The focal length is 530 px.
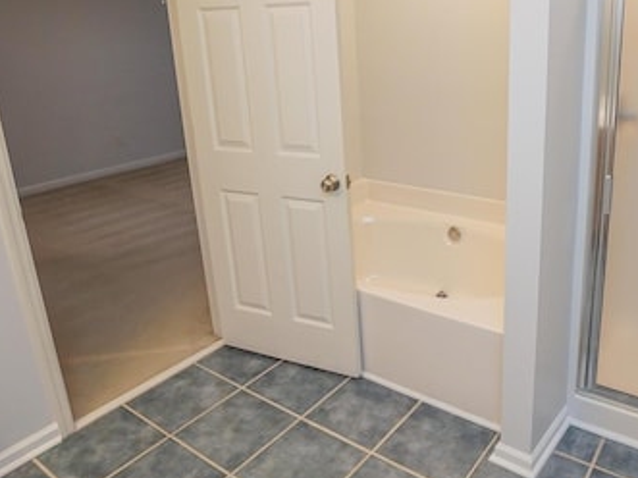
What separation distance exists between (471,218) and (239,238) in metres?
1.16

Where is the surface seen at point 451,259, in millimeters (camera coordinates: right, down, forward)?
(704, 104, 2733)

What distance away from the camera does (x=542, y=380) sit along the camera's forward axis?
5.64ft

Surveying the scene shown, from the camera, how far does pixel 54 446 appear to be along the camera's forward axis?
225 centimetres

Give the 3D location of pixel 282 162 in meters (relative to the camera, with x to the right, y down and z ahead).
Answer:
(-0.13, -0.31, 2.19)

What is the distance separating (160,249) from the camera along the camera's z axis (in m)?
4.00

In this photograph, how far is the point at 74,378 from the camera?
263 cm

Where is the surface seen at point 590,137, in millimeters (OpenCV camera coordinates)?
(888, -327, 1587)

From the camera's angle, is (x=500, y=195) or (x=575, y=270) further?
(x=500, y=195)

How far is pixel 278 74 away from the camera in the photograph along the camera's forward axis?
206cm

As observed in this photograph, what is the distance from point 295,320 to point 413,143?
1126mm

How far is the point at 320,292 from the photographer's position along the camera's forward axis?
231 cm

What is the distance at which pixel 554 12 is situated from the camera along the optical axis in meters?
1.26

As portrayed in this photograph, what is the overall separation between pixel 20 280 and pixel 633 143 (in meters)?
2.12

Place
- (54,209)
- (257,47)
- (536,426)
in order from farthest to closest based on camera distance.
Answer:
(54,209)
(257,47)
(536,426)

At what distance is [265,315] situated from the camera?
8.32 ft

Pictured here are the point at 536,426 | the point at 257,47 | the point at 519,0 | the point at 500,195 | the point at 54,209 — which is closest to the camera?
the point at 519,0

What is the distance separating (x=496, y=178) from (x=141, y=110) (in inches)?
186

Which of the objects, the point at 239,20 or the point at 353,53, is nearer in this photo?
the point at 239,20

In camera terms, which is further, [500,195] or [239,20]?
[500,195]

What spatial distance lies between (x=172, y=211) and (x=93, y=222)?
1.87ft

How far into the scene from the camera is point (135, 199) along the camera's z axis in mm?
5238

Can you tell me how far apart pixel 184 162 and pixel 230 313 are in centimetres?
415
